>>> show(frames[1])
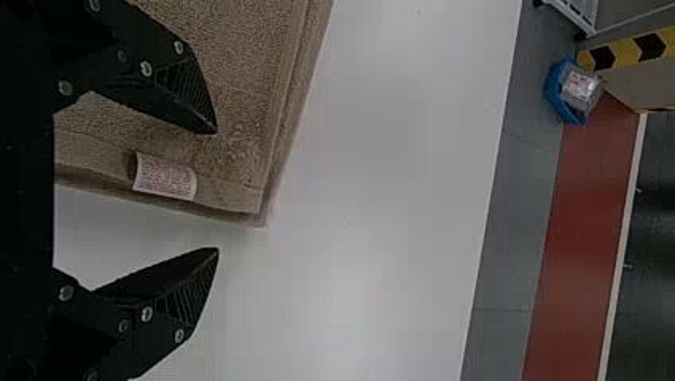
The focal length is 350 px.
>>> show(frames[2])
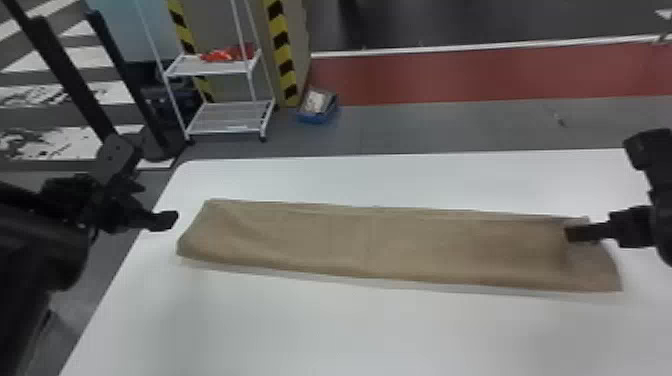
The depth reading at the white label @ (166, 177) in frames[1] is 163 mm.
